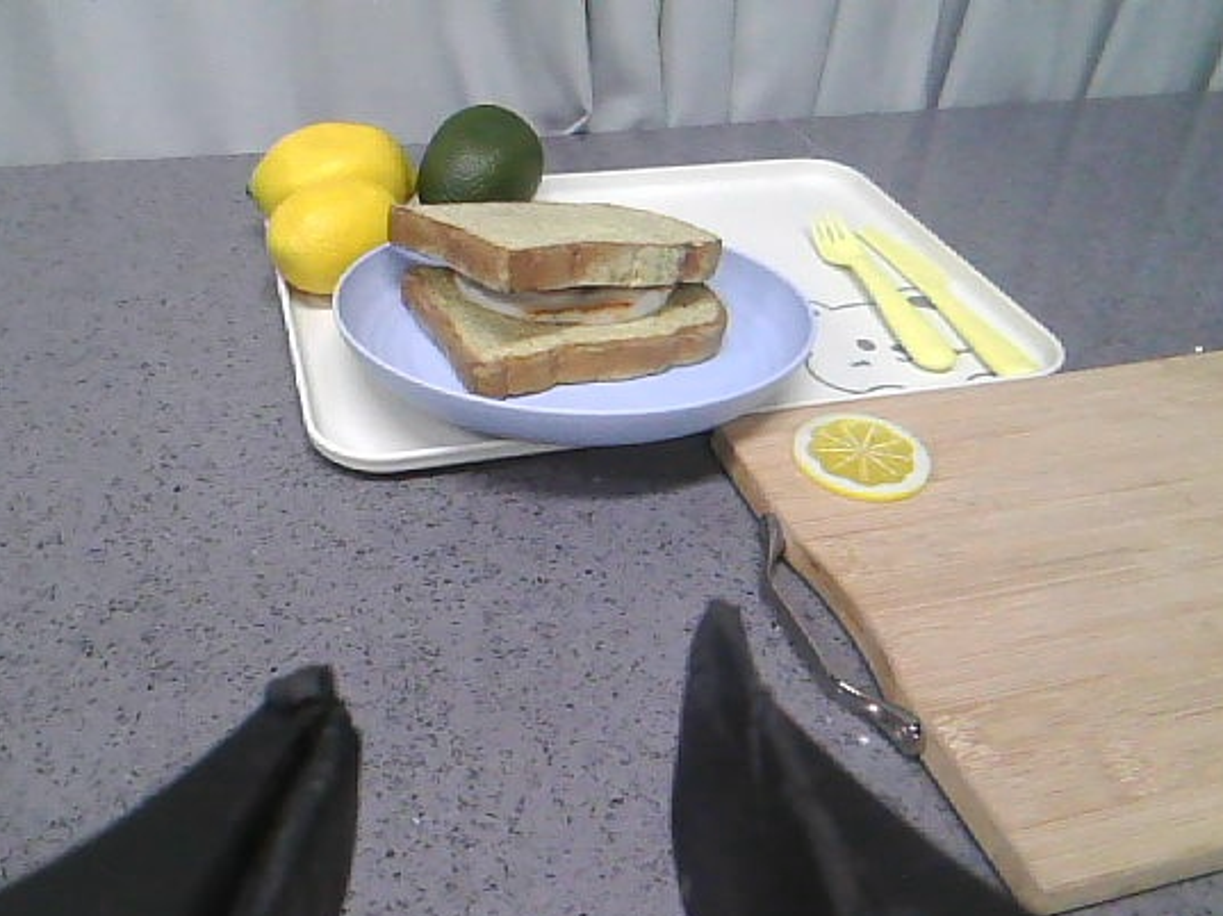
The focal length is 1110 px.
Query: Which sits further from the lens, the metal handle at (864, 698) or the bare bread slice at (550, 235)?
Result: The bare bread slice
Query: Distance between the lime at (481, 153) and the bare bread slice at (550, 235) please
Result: Approx. 0.15m
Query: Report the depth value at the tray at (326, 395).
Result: Approx. 0.52m
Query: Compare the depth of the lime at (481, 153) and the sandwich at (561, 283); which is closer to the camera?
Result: The sandwich
